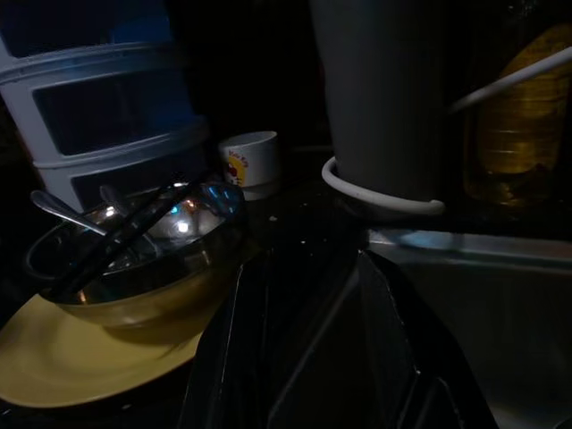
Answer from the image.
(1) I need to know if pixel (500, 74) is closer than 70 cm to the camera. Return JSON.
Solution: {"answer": true}
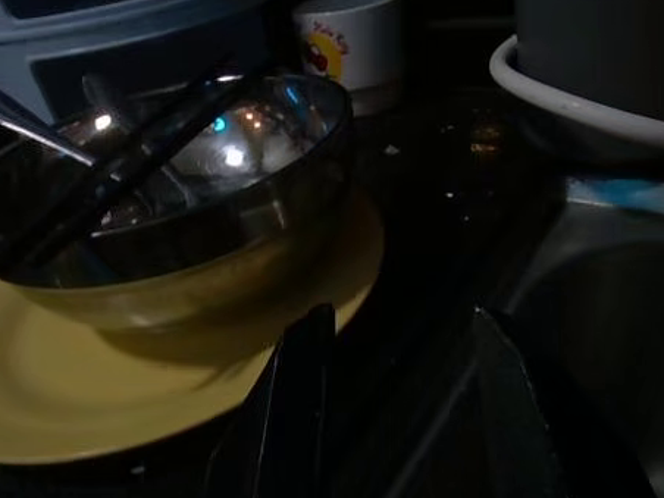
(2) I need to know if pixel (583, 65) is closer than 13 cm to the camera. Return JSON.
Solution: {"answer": false}
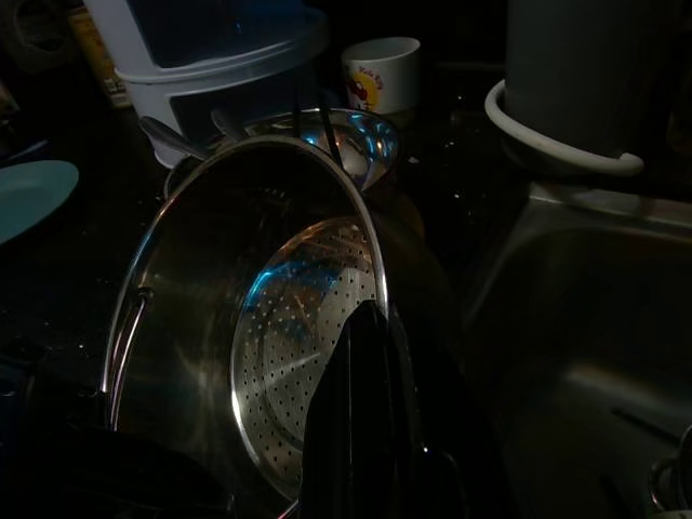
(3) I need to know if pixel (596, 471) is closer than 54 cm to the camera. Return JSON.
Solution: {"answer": true}
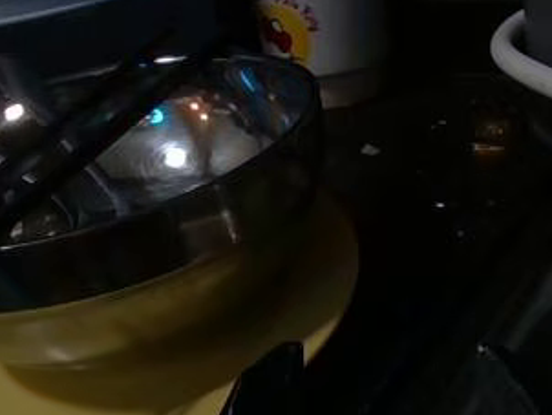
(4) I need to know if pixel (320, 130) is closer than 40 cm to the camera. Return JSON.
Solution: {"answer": true}
